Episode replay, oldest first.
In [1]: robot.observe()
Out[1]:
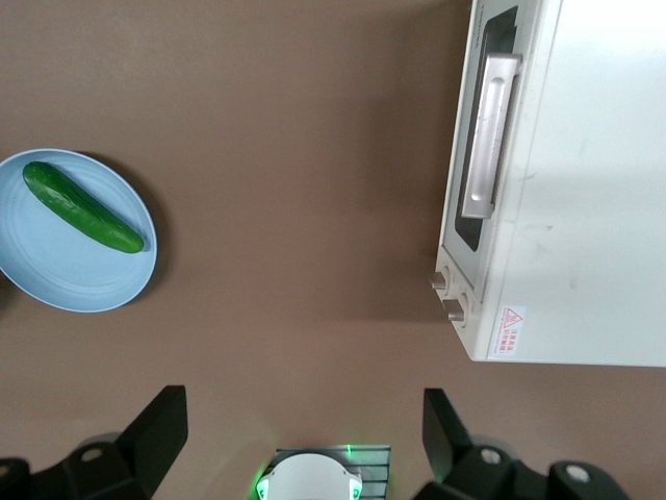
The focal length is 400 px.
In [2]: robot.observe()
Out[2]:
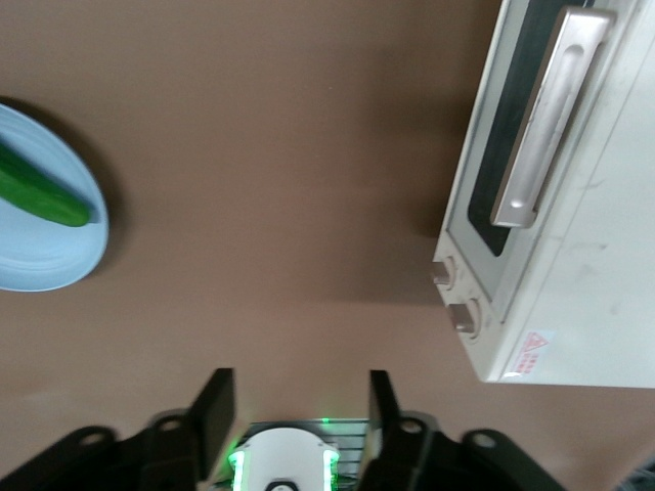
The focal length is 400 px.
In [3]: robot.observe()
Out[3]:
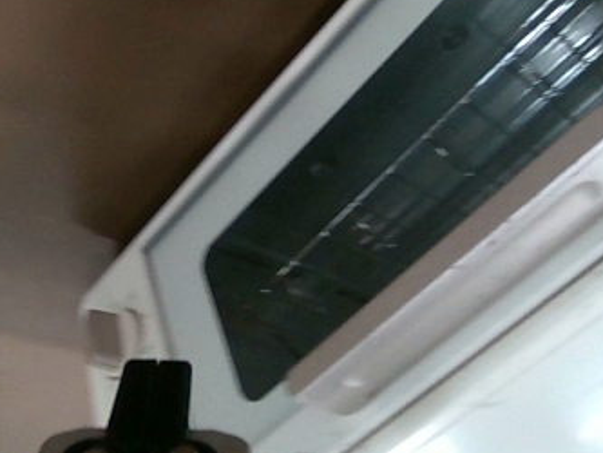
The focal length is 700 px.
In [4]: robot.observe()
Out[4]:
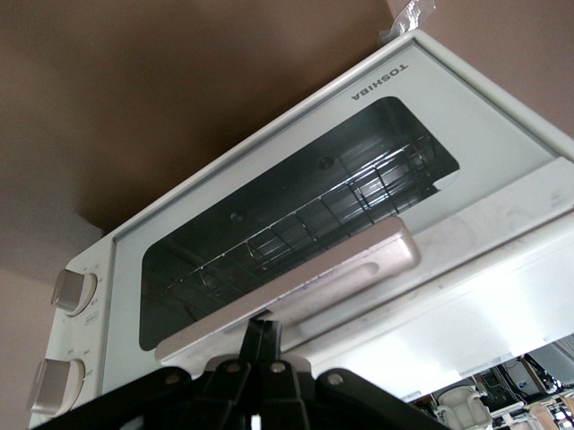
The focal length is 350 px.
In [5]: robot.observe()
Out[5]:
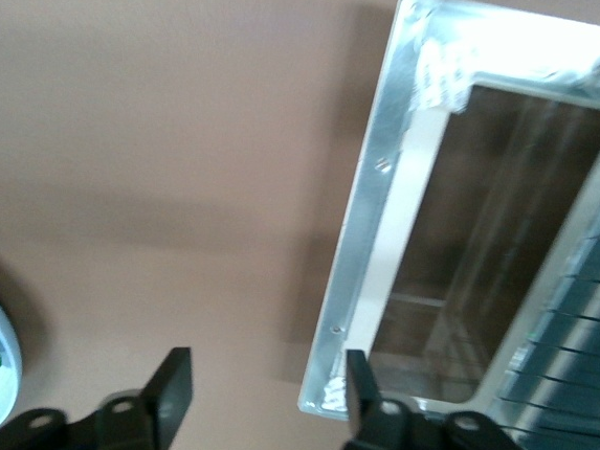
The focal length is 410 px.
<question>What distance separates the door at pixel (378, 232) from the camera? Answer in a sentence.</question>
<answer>The depth is 24.4 centimetres.</answer>
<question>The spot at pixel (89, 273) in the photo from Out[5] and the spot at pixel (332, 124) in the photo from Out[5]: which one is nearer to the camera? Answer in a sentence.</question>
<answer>The nearer one is the spot at pixel (332, 124) in the photo from Out[5].</answer>
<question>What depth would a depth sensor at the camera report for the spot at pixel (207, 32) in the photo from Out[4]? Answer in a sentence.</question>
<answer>Its depth is about 23.9 centimetres.</answer>
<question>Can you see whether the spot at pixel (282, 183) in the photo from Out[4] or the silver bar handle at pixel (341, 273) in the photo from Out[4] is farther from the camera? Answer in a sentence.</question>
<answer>The spot at pixel (282, 183) in the photo from Out[4] is further away.</answer>
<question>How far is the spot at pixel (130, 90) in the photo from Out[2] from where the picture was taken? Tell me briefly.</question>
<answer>Maybe 38.8 centimetres.</answer>
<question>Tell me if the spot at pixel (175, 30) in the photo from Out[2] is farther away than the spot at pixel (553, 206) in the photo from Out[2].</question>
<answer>Yes.</answer>
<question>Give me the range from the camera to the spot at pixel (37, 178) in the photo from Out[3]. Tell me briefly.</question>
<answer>Estimated at 37.0 centimetres.</answer>
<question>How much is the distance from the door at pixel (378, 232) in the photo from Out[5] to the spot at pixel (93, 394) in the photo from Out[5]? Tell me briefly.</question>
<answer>Roughly 30.0 centimetres in a straight line.</answer>
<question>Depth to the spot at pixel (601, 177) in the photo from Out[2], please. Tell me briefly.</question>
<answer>Maybe 24.1 centimetres.</answer>
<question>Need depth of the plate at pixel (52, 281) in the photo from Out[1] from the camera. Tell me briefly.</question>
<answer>Close to 56.1 centimetres.</answer>
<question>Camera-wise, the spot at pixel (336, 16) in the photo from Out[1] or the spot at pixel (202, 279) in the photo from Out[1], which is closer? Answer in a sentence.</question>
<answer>That's the spot at pixel (336, 16) in the photo from Out[1].</answer>
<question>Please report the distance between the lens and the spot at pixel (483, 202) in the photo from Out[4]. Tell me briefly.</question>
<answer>Somewhere near 15.7 centimetres.</answer>
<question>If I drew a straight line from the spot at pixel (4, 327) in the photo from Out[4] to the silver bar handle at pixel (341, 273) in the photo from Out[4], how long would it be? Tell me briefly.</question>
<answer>Around 46.8 centimetres, point to point.</answer>
